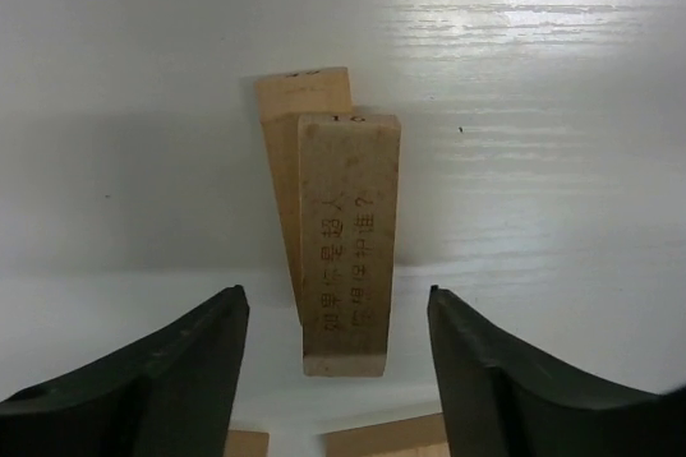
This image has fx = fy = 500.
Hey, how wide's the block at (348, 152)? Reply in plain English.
The block at (348, 152): about 24 mm.
